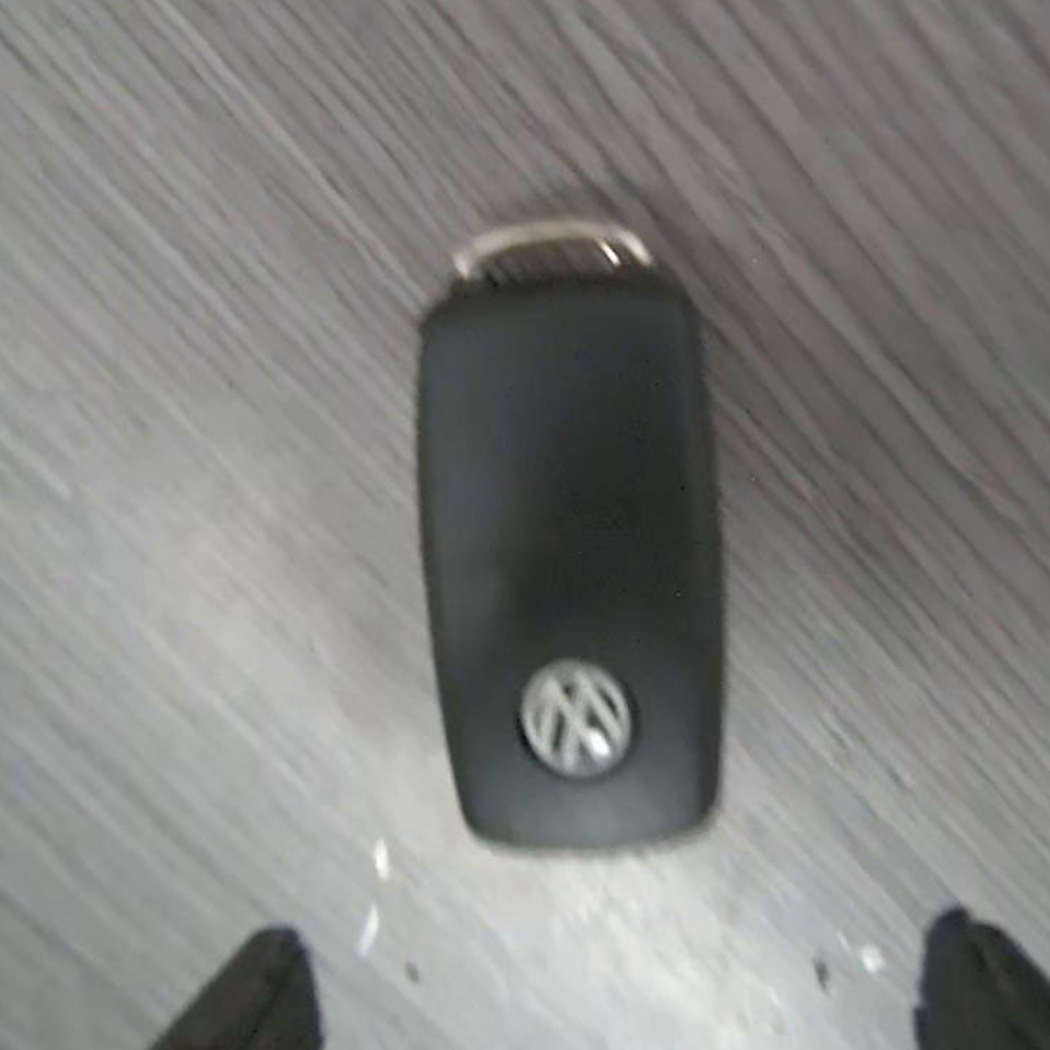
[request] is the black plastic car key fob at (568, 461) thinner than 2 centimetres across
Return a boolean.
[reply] false
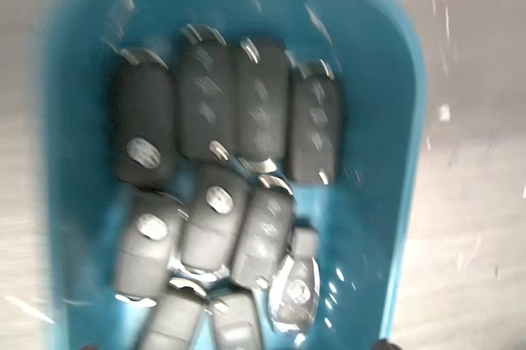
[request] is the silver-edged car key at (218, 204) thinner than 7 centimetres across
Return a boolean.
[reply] true
